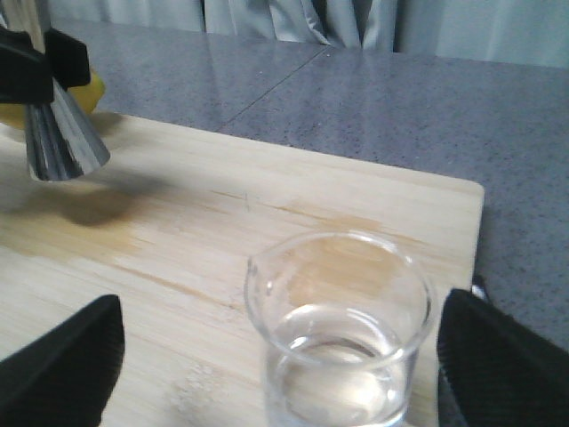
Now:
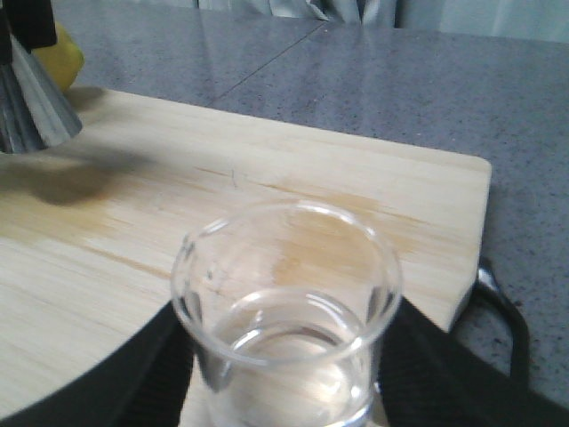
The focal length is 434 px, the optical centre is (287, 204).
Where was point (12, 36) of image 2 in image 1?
[53, 78]
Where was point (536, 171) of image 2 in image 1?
[526, 193]
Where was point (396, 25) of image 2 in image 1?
[394, 49]
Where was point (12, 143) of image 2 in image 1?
[47, 170]
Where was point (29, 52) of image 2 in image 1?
[66, 90]
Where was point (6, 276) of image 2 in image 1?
[45, 292]
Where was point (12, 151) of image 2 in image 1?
[47, 178]
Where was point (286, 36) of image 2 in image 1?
[290, 61]
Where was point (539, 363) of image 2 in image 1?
hidden
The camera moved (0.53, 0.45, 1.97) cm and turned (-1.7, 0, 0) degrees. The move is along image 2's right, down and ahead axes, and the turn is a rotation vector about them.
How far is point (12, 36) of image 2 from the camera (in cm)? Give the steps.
In image 1: (53, 78)
Lens distortion: small
Without the rotation = (53, 78) rotated by (1.7, 0, 0) degrees = (51, 64)
Parallax in x = 51 − 12 = 39 px
Pixels from centre = 51 − 287 = -236 px
Depth = (focal length × move right − pixels from centre × move ahead) / parallax = (434 × 0.53 − (-236) × 1.97) / 39 = (230.02 − (-464.92)) / 39 = 694.94 / 39 = 17.8 cm
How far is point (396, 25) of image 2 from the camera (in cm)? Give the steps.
In image 1: (394, 49)
Lens distortion: small
Without the rotation = (394, 49) rotated by (1.7, 0, 0) degrees = (395, 34)
Parallax in y = 34 − 25 = 9 px, too small to triangulate
Estimated depth ≈ 55.1 cm
